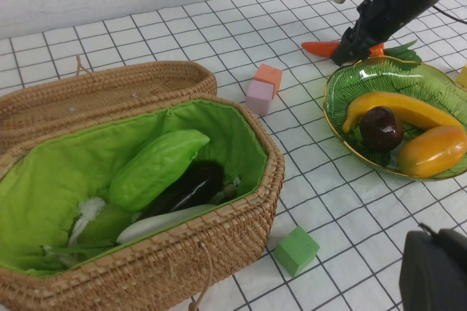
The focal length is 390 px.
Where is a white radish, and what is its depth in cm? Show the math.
Location: (160, 220)
Opposite edges: (117, 237), (207, 204)
Apparent size = sqrt((207 - 117)^2 + (237 - 204)^2) = 96 px
True size ≈ 9.5 cm
Distance = focal length * true size / apparent size = 390 * 9.5 / 96 = 38.6 cm
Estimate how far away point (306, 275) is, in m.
0.453
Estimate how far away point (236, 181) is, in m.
0.454
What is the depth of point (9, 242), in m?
0.336
